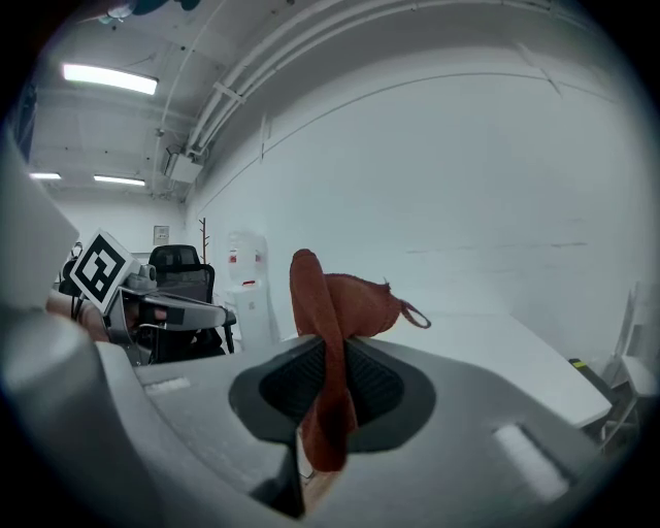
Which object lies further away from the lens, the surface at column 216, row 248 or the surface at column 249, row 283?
the surface at column 216, row 248
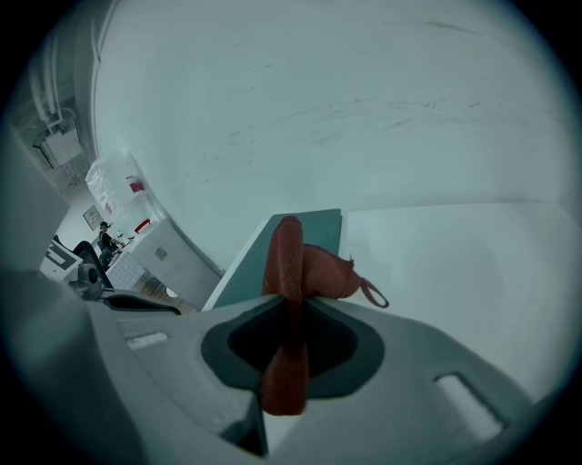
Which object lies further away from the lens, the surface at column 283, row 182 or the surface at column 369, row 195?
the surface at column 283, row 182
